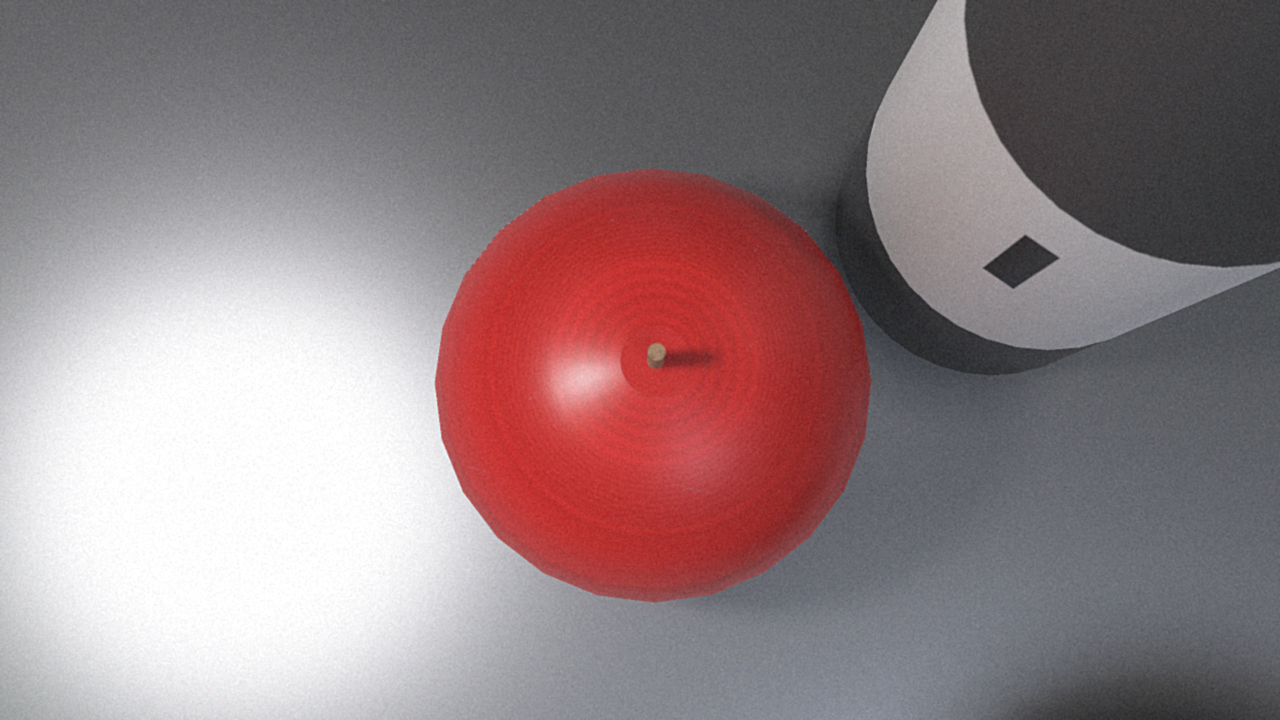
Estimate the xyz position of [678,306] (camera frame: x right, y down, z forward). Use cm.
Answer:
(0.6, -0.8, 22.3)

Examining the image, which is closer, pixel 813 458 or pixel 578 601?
pixel 813 458

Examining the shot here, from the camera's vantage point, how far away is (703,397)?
221 millimetres

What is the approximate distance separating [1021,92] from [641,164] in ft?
0.450

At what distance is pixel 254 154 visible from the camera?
29.4 centimetres

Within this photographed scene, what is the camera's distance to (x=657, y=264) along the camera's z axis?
0.737 ft

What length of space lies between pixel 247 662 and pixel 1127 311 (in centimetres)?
17.3

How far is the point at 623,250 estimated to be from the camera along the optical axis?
0.226m

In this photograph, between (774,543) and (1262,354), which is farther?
(1262,354)

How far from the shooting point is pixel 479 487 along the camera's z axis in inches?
9.33

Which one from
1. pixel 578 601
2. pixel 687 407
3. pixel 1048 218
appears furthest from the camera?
pixel 578 601

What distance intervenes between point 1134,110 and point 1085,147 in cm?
1.0

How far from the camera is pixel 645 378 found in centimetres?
22.1

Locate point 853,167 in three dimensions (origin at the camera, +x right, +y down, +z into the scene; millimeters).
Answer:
(39, -35, 273)

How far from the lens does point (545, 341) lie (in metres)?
0.224

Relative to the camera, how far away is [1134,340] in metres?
0.290

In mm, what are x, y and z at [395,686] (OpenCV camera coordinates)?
(-46, 62, 282)

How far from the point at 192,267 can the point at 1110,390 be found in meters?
0.181

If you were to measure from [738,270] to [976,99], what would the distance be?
5.7 centimetres

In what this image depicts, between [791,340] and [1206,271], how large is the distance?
67 mm

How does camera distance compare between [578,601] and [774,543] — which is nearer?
[774,543]

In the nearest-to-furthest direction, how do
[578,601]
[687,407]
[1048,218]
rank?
1. [1048,218]
2. [687,407]
3. [578,601]

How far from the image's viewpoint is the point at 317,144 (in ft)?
0.965
